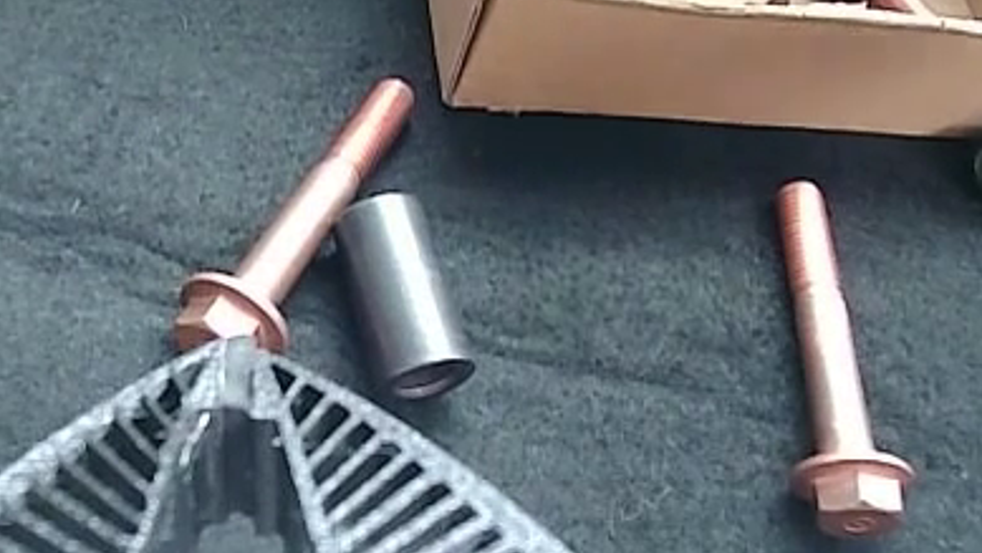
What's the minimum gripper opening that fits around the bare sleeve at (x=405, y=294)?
About 0.02 meters, judging by the image.
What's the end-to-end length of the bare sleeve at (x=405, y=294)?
Around 0.04 meters, longest side.
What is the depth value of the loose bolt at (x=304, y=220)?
0.23 meters.
